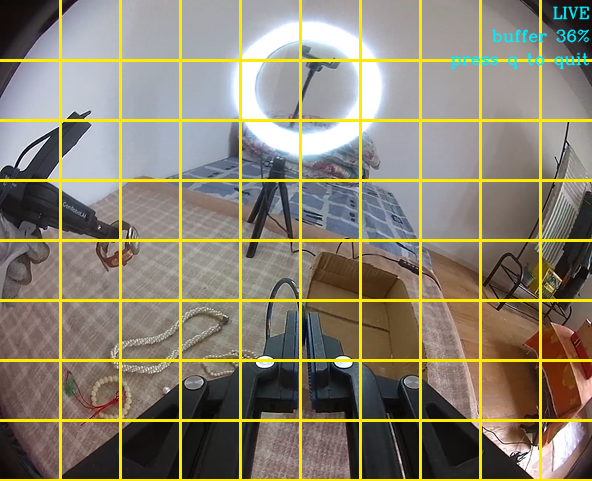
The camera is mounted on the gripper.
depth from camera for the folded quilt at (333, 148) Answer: 36.4 centimeters
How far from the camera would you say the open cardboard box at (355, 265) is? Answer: 40.1 centimeters
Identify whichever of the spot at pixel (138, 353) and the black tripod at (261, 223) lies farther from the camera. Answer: The black tripod at (261, 223)
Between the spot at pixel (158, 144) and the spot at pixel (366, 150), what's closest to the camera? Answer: The spot at pixel (158, 144)
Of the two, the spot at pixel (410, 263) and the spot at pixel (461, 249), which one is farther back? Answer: The spot at pixel (461, 249)
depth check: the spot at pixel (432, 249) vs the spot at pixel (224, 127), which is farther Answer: The spot at pixel (432, 249)
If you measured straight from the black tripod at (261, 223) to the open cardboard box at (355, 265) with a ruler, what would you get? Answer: 19.6 centimeters
